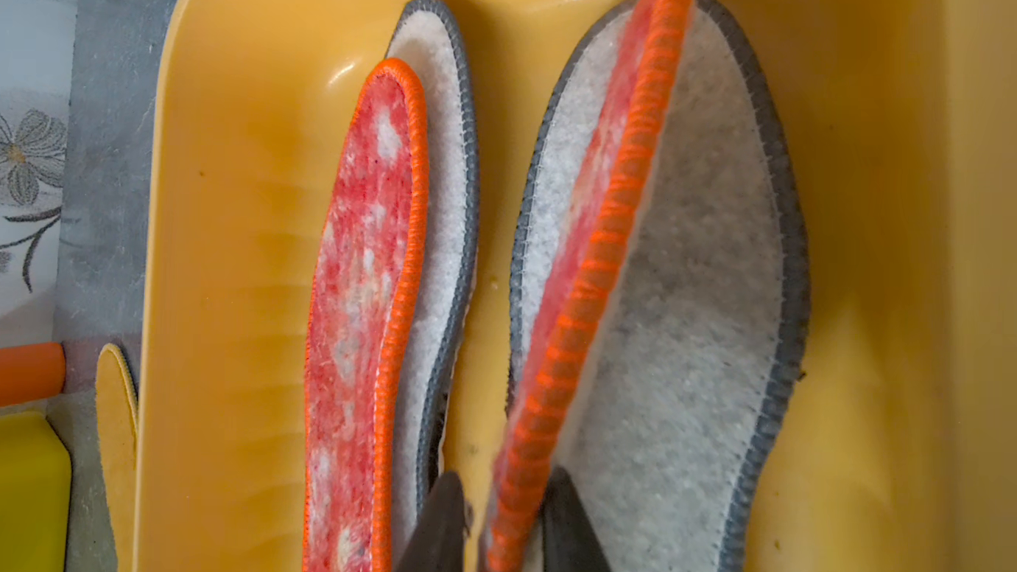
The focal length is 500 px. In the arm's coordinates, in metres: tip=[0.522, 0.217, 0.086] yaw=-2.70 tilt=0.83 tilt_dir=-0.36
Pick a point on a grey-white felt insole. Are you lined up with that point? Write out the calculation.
Grey-white felt insole: at (694, 289)
Spot straight below the gripper: (606, 440)
Error right in the image ≈ 0.023 m
Error up in the image ≈ 0.038 m
Image right, in the arm's axes = (cos(yaw), sin(yaw)) = (cos(-2.70), sin(-2.70)) = (-0.904, -0.427)
Image up, in the arm's axes = (-sin(yaw), cos(yaw)) = (0.427, -0.904)
Move = error right * image right + error up * image up = 0.023 * (-0.904, -0.427) + 0.038 * (0.427, -0.904) = (-0.005, -0.044) m
Goal = tip + move = (0.522, 0.217) + (-0.005, -0.044) = (0.517, 0.173) m
Distance to move = sqrt((-0.005)^2 + (-0.044)^2) = 0.044 m
Lined up (within 0.02 m)? 0.044 >= 0.02, so no
